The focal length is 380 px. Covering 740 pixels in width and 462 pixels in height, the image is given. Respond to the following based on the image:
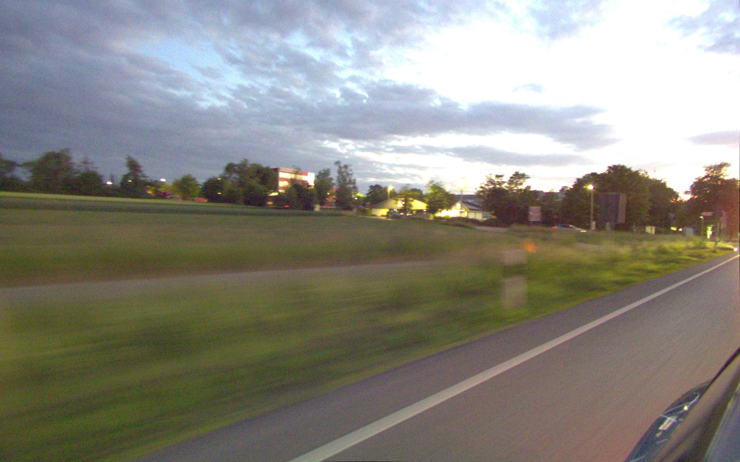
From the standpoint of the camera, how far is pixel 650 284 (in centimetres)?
1006

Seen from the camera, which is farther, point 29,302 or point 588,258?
point 588,258

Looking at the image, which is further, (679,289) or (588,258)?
(588,258)

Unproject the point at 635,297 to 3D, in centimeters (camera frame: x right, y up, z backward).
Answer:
(578, -145, -817)

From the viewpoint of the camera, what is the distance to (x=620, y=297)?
8123 millimetres

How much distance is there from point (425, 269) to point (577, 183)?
7925 centimetres

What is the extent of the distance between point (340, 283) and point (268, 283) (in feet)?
4.56

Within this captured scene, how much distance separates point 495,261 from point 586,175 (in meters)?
77.2

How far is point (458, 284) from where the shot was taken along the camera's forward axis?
8.75 metres

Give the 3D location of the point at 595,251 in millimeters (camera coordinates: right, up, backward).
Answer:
(10053, -1046, -16666)

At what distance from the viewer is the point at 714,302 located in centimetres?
778

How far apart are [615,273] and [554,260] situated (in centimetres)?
173

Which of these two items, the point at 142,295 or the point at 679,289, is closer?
the point at 142,295

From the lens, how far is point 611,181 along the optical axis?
72.1m

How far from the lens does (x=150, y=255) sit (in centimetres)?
978

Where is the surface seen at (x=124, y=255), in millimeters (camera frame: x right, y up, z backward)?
(-5995, -690, -9533)

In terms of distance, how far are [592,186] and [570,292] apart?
74.2 meters

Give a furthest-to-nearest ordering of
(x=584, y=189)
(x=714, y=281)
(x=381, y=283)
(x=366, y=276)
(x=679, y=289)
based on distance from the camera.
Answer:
(x=584, y=189)
(x=714, y=281)
(x=679, y=289)
(x=366, y=276)
(x=381, y=283)

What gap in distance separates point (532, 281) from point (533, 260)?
0.64m

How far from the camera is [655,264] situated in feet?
49.4

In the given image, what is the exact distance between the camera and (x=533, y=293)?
27.4 ft

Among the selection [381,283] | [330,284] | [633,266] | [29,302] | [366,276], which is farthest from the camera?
[633,266]

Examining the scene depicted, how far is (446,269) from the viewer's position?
29.5 feet
